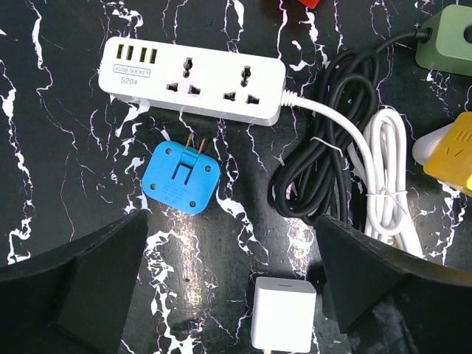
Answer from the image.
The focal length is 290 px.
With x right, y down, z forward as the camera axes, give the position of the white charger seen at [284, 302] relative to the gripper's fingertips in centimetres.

(4.4, 9.0, 10.6)

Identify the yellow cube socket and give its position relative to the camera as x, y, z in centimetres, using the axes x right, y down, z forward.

(16.6, -1.2, 22.2)

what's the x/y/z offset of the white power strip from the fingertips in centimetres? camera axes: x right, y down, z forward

(-0.6, -9.5, 8.2)

